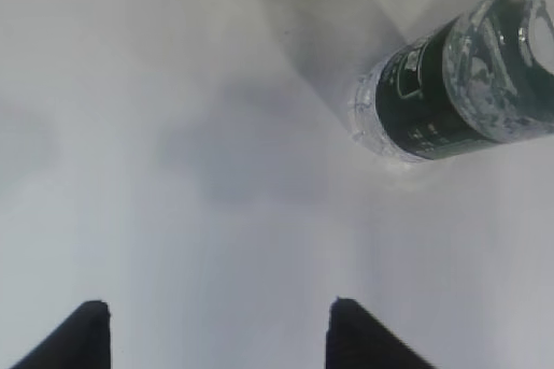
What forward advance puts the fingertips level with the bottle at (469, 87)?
Roughly 3.6 inches ahead of the tips.
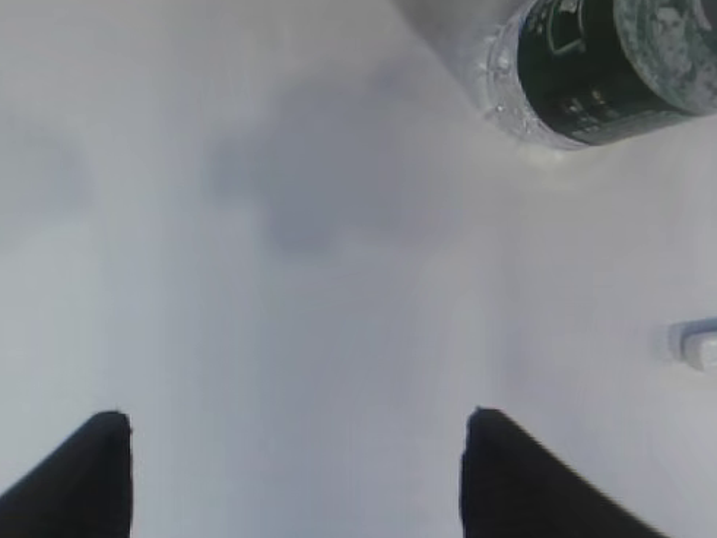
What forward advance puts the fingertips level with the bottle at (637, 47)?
Roughly 4.3 inches ahead of the tips.
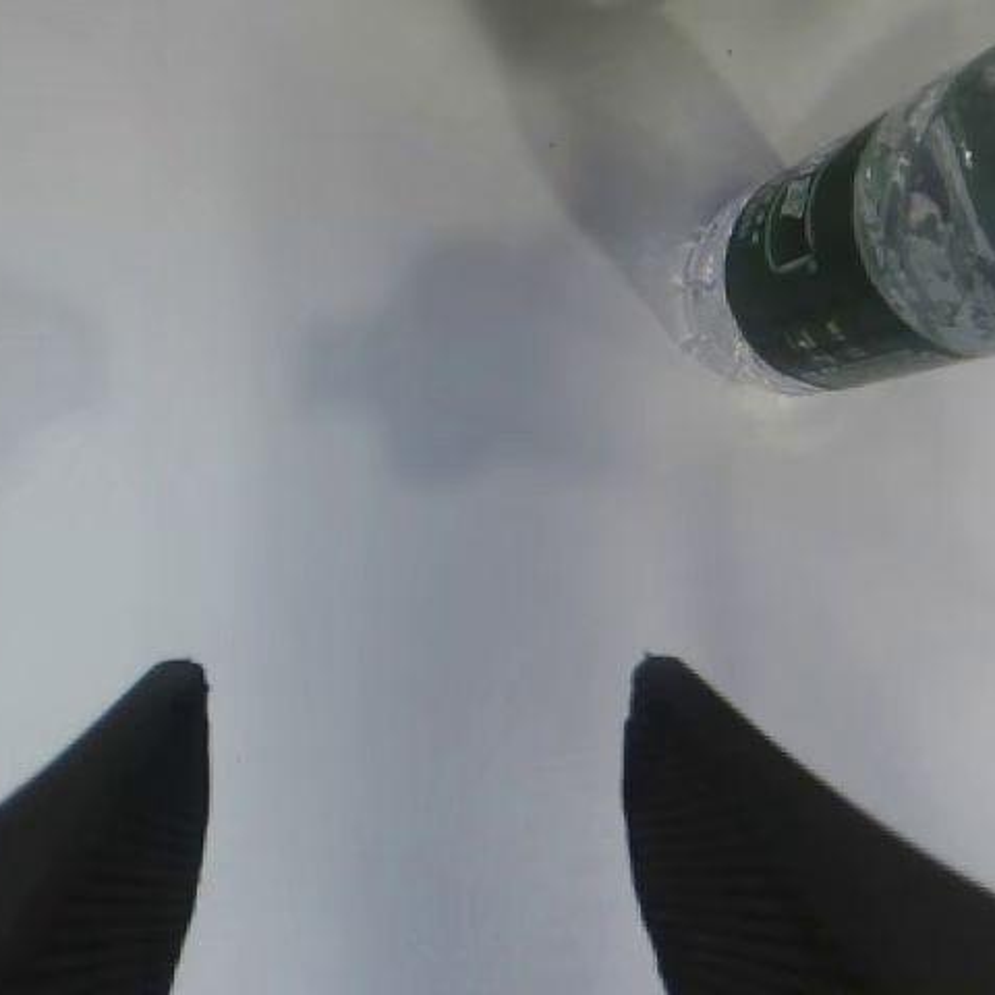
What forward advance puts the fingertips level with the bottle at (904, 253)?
Roughly 3.6 inches ahead of the tips.
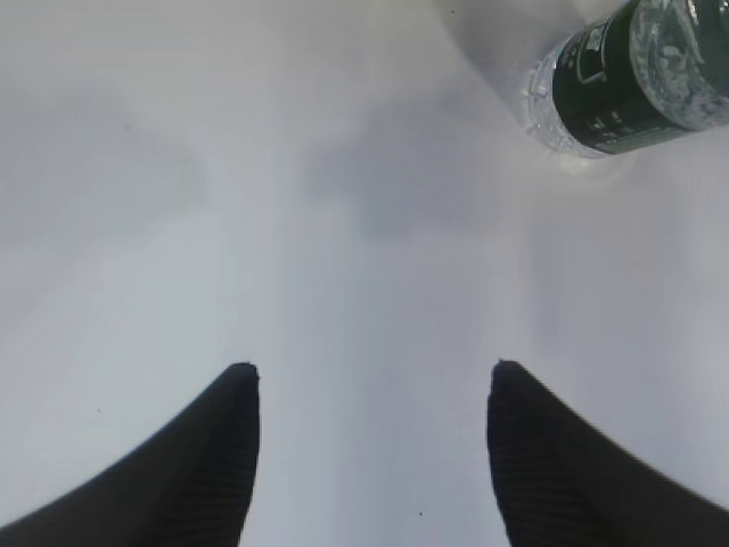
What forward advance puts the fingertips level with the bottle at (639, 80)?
Roughly 3.8 inches ahead of the tips.
